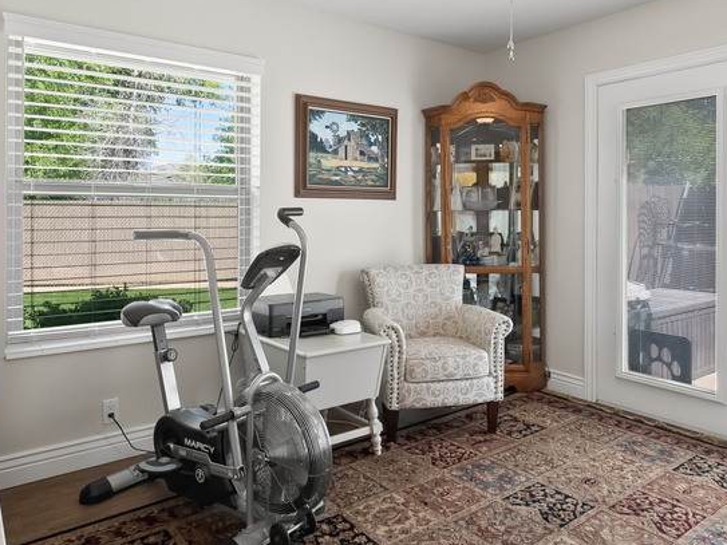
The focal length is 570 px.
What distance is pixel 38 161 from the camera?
2801mm

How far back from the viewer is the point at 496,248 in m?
4.09

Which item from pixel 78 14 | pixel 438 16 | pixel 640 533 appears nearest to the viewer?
pixel 640 533

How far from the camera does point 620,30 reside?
353 centimetres

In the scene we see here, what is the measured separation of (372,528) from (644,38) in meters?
3.18

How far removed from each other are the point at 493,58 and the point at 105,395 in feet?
11.8

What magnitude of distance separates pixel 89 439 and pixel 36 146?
1464mm

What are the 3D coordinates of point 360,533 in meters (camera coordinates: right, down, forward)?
(0.00, 1.03, 2.36)

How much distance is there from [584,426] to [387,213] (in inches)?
73.2

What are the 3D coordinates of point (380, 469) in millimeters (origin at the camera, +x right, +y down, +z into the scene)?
(97, 979, 2963)

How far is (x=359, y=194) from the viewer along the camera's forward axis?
386cm

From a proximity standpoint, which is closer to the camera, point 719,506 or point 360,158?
point 719,506

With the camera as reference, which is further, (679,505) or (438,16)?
(438,16)

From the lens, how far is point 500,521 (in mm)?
2437

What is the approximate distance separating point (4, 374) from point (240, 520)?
51.5 inches

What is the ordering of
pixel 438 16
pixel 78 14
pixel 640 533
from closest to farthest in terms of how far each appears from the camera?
pixel 640 533, pixel 78 14, pixel 438 16

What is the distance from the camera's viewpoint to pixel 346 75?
3.74m

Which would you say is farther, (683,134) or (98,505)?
(683,134)

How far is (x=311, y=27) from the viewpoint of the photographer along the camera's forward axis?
140 inches

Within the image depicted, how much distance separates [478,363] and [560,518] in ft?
3.41

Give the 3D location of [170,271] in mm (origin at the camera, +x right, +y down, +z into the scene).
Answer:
(-1046, -19, 3204)

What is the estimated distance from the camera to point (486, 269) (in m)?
4.08

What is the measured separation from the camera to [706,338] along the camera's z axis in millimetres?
3256
